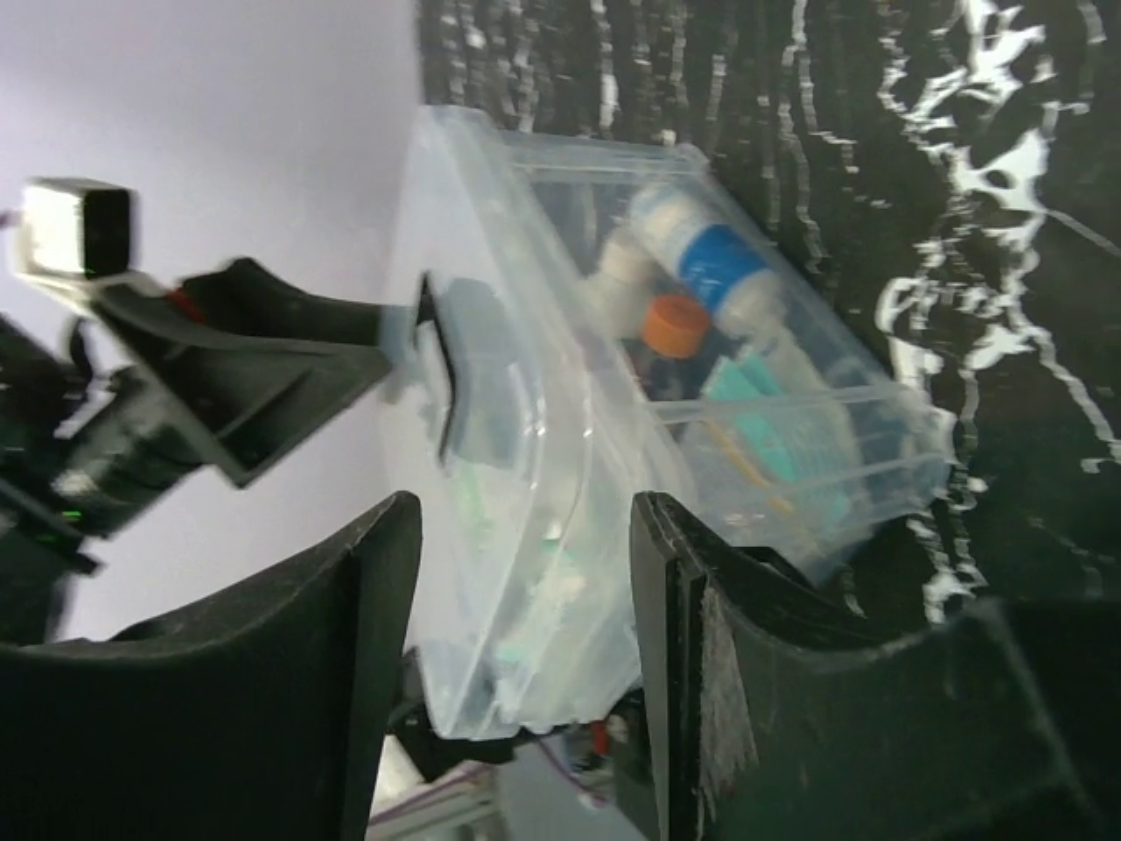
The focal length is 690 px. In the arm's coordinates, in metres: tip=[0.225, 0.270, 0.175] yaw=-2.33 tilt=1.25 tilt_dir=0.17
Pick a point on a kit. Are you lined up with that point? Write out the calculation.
Kit: pixel (701, 368)
Going straight down, the gripper lands at: (1002, 429)
Offset right in the image ≈ -0.111 m
Offset up in the image ≈ 0.001 m
Image right, in the arm's axes = (cos(yaw), sin(yaw)) = (cos(-2.33), sin(-2.33)) = (-0.688, -0.725)
Image up, in the arm's axes = (-sin(yaw), cos(yaw)) = (0.725, -0.688)
Move = offset right × image right + offset up × image up = -0.111 × (-0.688, -0.725) + 0.001 × (0.725, -0.688) = (0.077, 0.080) m
Goal = tip + move = (0.225, 0.270) + (0.077, 0.080) = (0.302, 0.350) m
Distance to move = √(0.077² + 0.080²) = 0.111 m
Lined up (within 0.02 m)? 0.111 ≥ 0.02, so no
